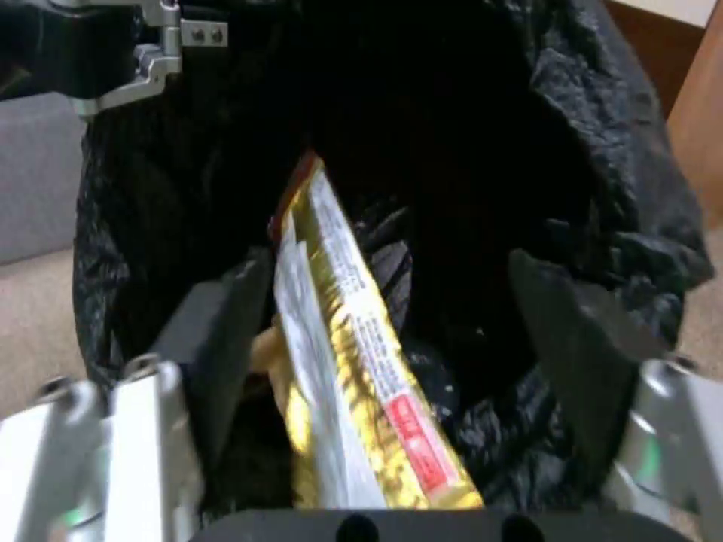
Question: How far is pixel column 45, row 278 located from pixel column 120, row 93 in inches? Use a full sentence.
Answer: The real-world distance between pixel column 45, row 278 and pixel column 120, row 93 is approximately 22.7 inches.

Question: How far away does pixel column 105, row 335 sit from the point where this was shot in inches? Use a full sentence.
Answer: The image puts pixel column 105, row 335 at a depth of 6.8 inches.

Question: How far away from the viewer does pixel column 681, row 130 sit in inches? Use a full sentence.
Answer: In camera coordinates, pixel column 681, row 130 has a depth of 17.7 inches.

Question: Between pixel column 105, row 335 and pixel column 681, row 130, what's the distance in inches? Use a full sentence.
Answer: In the real scene, pixel column 105, row 335 and pixel column 681, row 130 are separated by 23.8 inches, point to point.

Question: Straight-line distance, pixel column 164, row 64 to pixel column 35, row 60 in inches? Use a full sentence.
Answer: The distance of pixel column 164, row 64 from pixel column 35, row 60 is about 1.9 inches.

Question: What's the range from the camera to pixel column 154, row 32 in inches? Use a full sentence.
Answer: The distance from the camera to pixel column 154, row 32 comes out to 7.1 inches.

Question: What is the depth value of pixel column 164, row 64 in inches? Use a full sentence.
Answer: In this image, the depth of pixel column 164, row 64 is roughly 7.1 inches.

